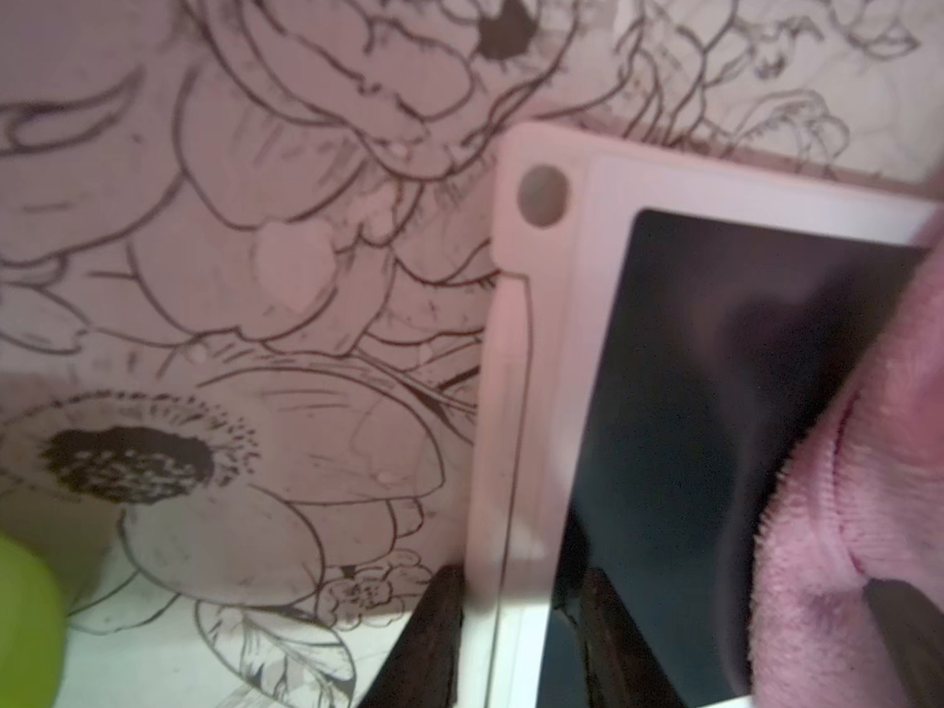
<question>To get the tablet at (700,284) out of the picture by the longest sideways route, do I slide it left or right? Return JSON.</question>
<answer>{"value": "left"}</answer>
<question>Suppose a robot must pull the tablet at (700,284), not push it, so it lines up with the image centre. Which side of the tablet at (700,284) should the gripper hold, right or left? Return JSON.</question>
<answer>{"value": "left"}</answer>
